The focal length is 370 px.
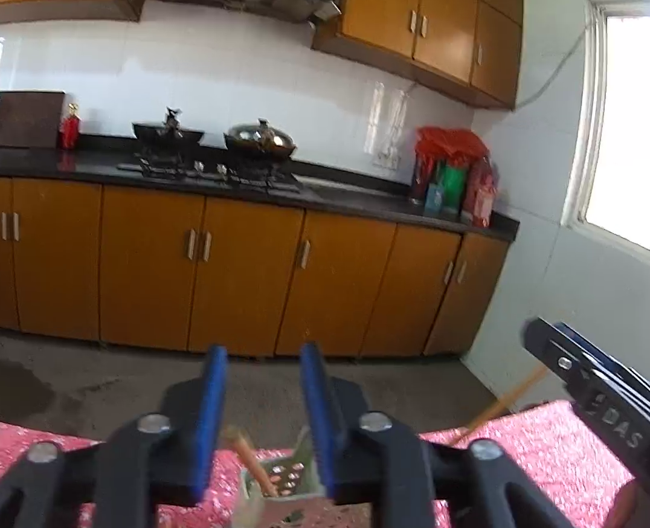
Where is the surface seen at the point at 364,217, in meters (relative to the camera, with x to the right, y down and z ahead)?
(0.157, -0.182, 1.449)

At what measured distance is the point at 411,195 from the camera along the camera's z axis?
2.029 meters

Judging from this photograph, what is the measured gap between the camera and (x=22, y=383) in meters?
0.962

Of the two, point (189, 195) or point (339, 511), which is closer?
point (339, 511)

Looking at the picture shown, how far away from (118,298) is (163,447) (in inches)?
54.38

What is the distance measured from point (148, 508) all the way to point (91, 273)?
1.378 meters

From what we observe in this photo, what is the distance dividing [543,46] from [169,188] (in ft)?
6.594

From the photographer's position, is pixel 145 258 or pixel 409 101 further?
pixel 409 101

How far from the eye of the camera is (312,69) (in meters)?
1.704

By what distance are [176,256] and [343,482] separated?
1.305 metres

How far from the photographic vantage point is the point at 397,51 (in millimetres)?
1450

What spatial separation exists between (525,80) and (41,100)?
2.504 m

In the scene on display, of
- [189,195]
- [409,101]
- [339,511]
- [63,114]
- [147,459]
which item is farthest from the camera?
[409,101]

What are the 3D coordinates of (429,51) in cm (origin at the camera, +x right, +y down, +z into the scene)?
(53.0, -98.1, 149.6)

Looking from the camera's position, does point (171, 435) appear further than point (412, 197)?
No

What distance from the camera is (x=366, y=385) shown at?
1.608m

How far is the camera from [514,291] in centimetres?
174.3

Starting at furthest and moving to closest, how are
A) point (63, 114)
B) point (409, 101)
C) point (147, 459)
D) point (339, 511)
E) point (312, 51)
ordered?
point (409, 101) > point (312, 51) > point (63, 114) > point (339, 511) > point (147, 459)

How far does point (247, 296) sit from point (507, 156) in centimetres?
157.2

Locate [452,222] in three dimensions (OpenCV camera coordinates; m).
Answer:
(0.593, -0.189, 1.635)

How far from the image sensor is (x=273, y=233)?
1.351 meters

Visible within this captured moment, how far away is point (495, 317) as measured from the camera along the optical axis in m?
1.840

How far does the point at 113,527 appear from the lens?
4.3 centimetres
